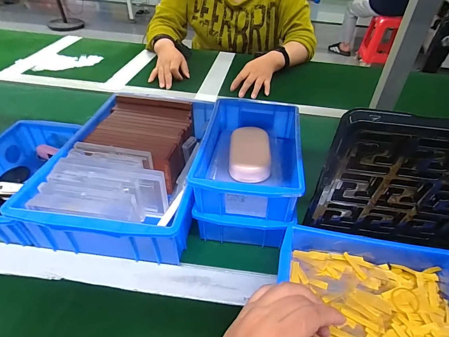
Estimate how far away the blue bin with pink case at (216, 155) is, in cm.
40.6
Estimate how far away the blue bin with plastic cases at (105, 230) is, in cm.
44.1
